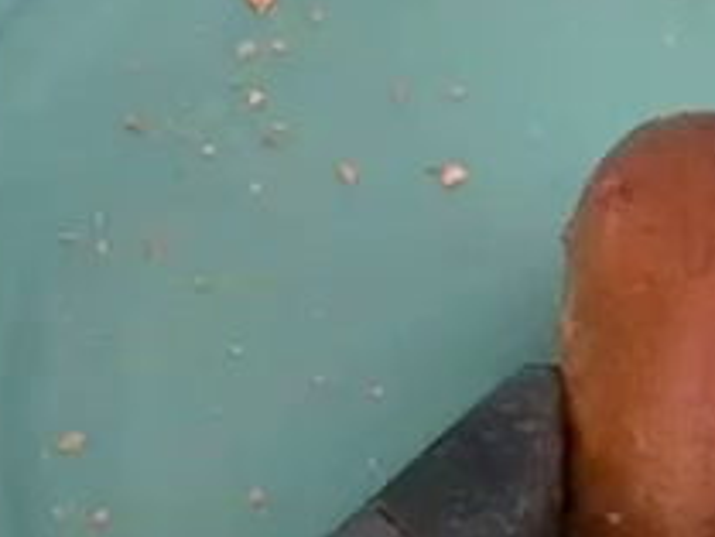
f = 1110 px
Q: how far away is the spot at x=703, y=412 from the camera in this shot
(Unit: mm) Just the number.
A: 86
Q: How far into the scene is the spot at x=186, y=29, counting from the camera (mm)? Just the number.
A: 180
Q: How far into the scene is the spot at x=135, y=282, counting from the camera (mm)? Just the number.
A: 166
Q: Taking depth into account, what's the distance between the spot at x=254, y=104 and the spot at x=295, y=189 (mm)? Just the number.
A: 15
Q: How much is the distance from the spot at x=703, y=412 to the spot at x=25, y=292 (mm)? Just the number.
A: 103
